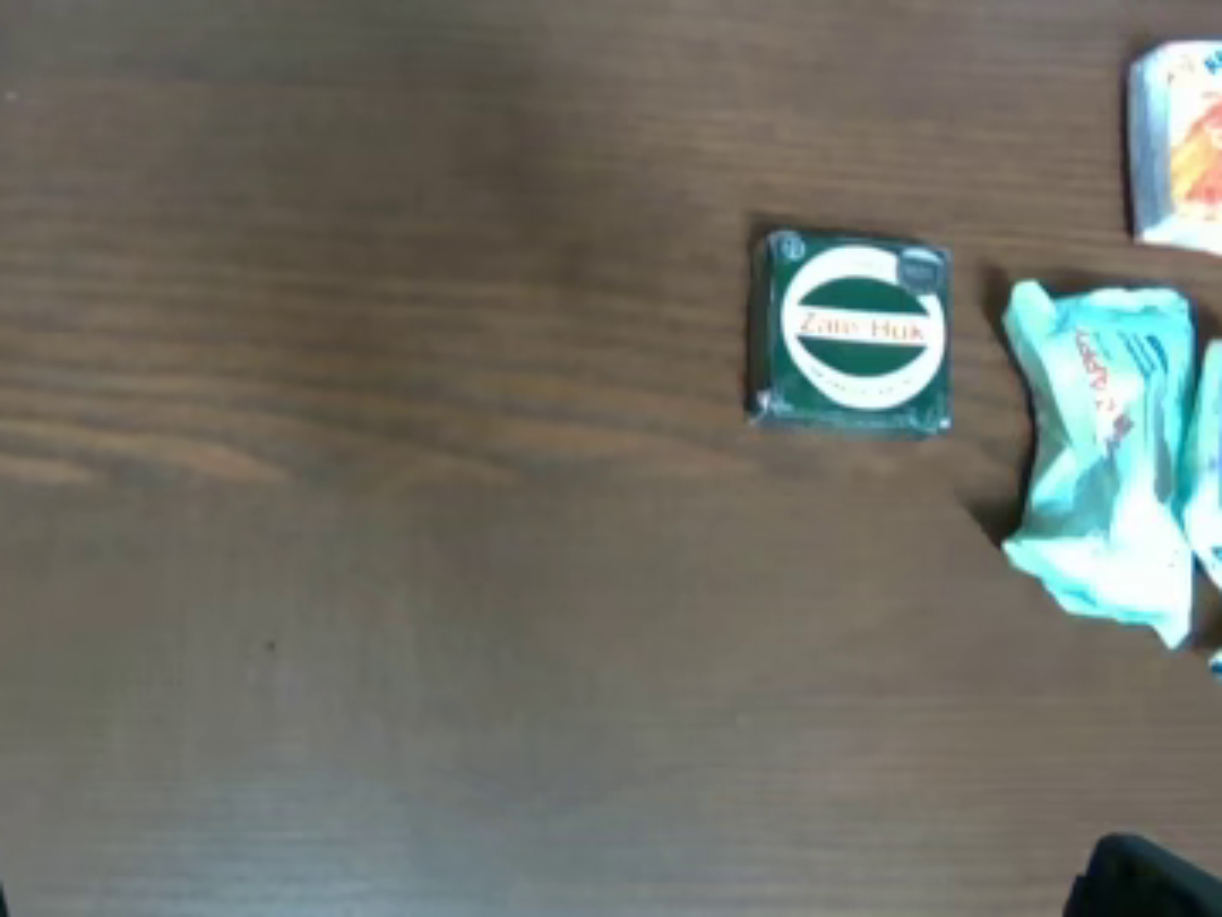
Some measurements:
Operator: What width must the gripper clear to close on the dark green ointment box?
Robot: 6.5 centimeters or so.
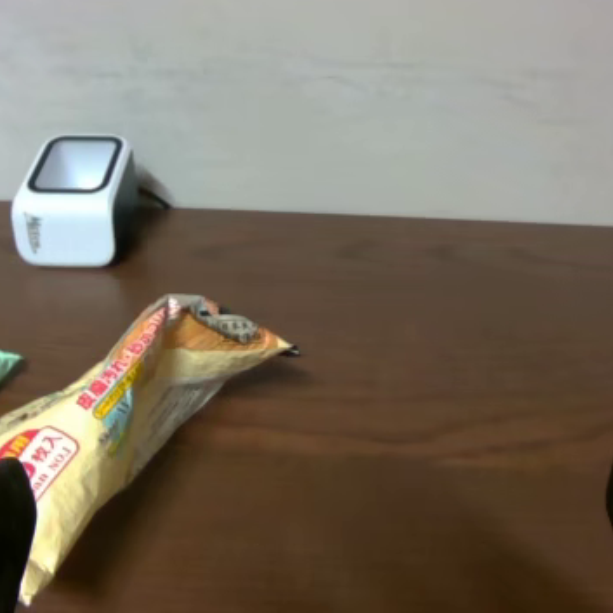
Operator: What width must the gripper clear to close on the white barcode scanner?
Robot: 10.1 centimeters or so.
